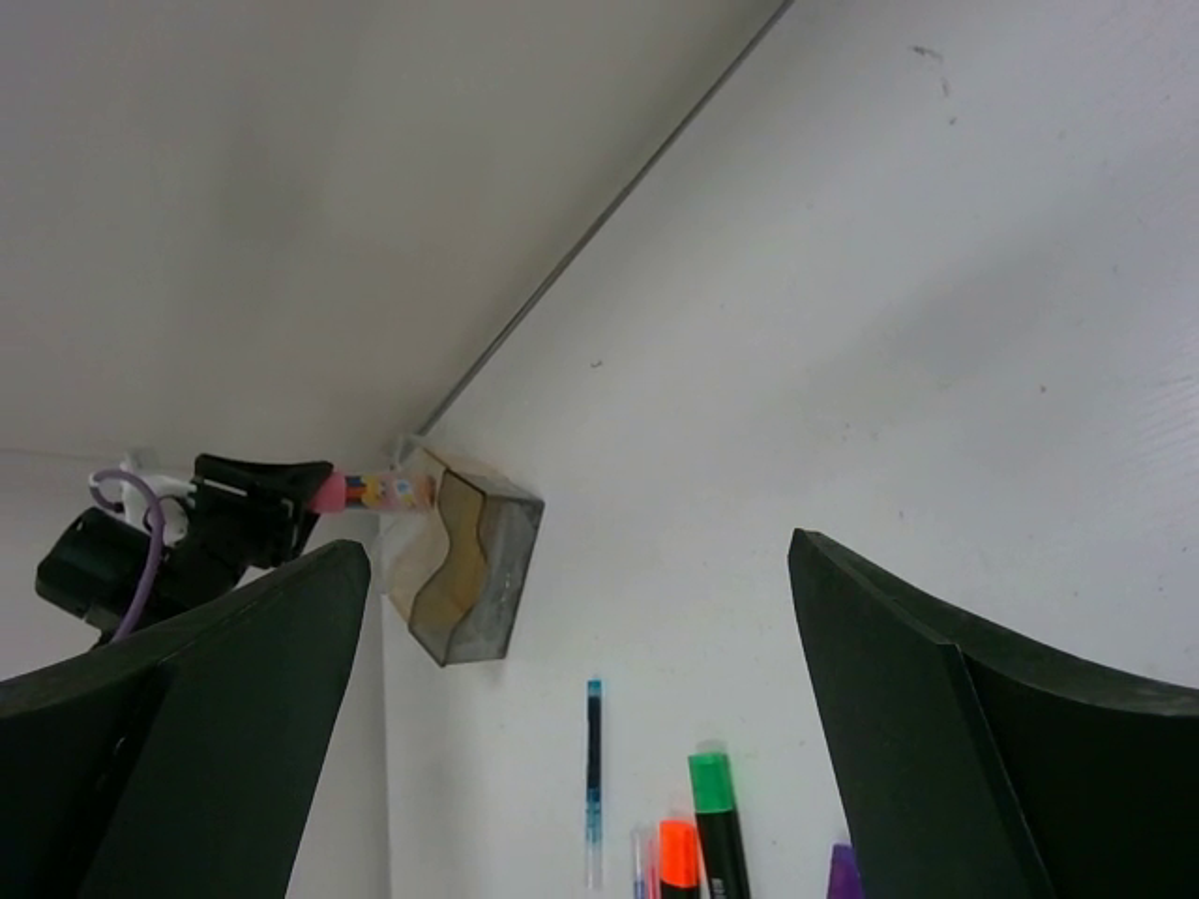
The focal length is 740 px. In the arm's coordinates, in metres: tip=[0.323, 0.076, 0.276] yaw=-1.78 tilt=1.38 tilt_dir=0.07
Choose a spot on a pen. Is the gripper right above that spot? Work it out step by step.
Pen: at (718, 823)
Where the gripper would land: (1125, 628)
Gap right in the picture: about -0.225 m
Gap up in the picture: about -0.086 m
Picture right, in the arm's axes = (cos(yaw), sin(yaw)) = (cos(-1.78), sin(-1.78)) = (-0.208, -0.978)
Picture up, in the arm's axes = (-sin(yaw), cos(yaw)) = (0.978, -0.208)
Move = gap right * picture right + gap up * picture up = -0.225 * (-0.208, -0.978) + (-0.086) * (0.978, -0.208) = (-0.037, 0.238) m
New position = tip + move = (0.323, 0.076) + (-0.037, 0.238) = (0.286, 0.314) m
Distance to move = sqrt((-0.037)^2 + 0.238^2) = 0.241 m
Lined up (within 0.02 m)? 0.241 >= 0.02, so no
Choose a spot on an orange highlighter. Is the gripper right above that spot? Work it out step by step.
Orange highlighter: at (677, 834)
Where the gripper would land: (1125, 628)
Gap right in the picture: about -0.264 m
Gap up in the picture: about -0.095 m
Picture right, in the arm's axes = (cos(yaw), sin(yaw)) = (cos(-1.78), sin(-1.78)) = (-0.208, -0.978)
Picture up, in the arm's axes = (-sin(yaw), cos(yaw)) = (0.978, -0.208)
Move = gap right * picture right + gap up * picture up = -0.264 * (-0.208, -0.978) + (-0.095) * (0.978, -0.208) = (-0.038, 0.278) m
New position = tip + move = (0.323, 0.076) + (-0.038, 0.278) = (0.285, 0.354) m
Distance to move = sqrt((-0.038)^2 + 0.278^2) = 0.281 m
Lined up (within 0.02 m)? 0.281 >= 0.02, so no
